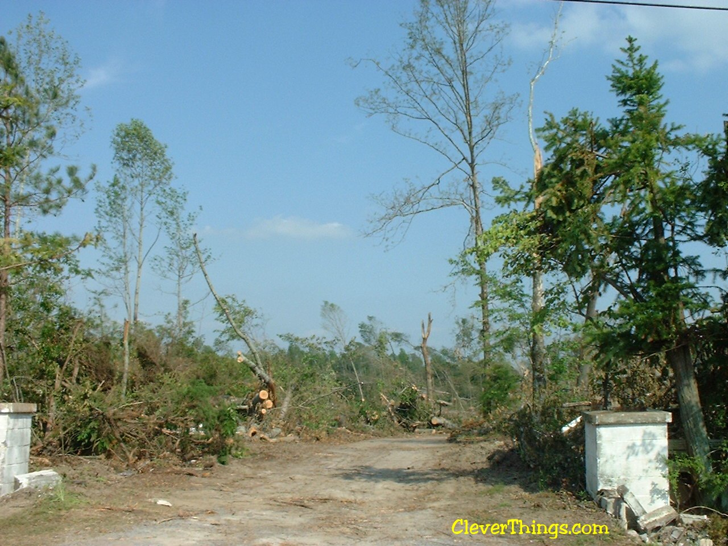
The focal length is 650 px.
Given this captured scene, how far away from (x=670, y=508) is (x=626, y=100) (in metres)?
5.34

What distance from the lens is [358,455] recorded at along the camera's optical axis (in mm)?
15125

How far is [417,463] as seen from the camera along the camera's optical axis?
1305 cm

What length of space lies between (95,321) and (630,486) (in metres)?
10.3

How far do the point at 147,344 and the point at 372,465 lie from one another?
541cm

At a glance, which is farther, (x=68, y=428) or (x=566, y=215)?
(x=68, y=428)

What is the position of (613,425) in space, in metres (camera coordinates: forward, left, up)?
(8.01, -3.07, -1.87)

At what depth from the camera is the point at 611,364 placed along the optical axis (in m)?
8.86

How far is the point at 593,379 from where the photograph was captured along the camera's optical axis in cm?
1123

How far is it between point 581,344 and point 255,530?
5578 mm

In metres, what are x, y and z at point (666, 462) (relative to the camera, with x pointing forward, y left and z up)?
(8.00, -3.71, -2.33)

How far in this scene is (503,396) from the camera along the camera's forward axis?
14.1 metres

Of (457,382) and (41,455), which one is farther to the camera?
(457,382)

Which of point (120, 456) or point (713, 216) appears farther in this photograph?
point (120, 456)

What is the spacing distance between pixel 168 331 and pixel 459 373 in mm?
15575

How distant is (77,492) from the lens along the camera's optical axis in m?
9.09

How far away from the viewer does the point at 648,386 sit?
10266 millimetres

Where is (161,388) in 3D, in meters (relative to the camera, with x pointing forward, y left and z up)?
(12.14, 3.78, -2.16)

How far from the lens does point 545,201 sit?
9.23m

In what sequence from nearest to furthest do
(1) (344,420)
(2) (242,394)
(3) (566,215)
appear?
(3) (566,215) < (2) (242,394) < (1) (344,420)

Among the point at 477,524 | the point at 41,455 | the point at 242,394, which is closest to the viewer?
the point at 477,524

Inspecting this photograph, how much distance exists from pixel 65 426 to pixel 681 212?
1019 centimetres

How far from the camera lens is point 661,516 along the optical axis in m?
7.57
